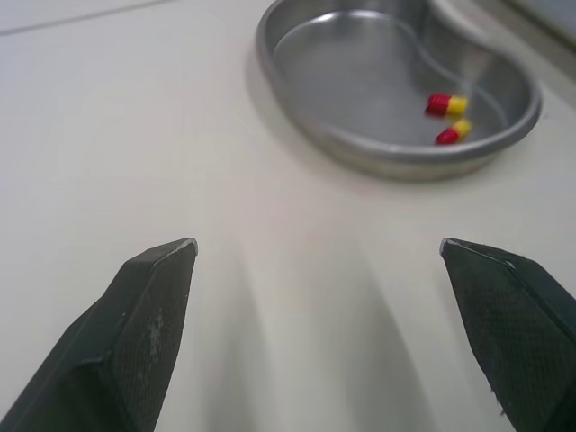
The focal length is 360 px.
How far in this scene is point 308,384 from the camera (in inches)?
4.62

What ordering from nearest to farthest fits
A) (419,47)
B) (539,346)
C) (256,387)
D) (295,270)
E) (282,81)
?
(539,346) → (256,387) → (295,270) → (282,81) → (419,47)

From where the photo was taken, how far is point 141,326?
0.212 feet

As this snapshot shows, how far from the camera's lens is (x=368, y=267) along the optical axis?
5.51 inches

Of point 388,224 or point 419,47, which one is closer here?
point 388,224

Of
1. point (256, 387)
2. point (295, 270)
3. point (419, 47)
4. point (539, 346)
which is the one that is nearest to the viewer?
point (539, 346)

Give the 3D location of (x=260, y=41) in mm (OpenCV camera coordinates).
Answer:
(-17, -99, 200)

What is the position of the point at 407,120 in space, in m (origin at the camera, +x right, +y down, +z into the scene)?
(0.061, -0.051, 0.186)

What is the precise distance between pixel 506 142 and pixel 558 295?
101 millimetres

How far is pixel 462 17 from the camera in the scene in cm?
24.2

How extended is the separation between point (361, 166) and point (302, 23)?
0.454 feet

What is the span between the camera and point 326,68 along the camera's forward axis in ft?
0.706

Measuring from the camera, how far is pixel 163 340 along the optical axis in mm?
74

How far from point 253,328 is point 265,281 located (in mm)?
19

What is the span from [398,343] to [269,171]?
9.4 centimetres

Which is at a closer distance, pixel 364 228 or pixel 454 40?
pixel 364 228

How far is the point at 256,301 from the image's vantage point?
0.135 m

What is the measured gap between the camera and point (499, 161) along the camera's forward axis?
0.167 metres

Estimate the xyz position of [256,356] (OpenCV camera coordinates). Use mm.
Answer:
(-12, 49, 123)

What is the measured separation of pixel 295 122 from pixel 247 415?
138mm

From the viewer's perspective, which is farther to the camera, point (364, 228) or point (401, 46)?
point (401, 46)

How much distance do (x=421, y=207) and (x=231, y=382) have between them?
0.104 m

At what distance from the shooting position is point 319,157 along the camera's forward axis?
0.174m
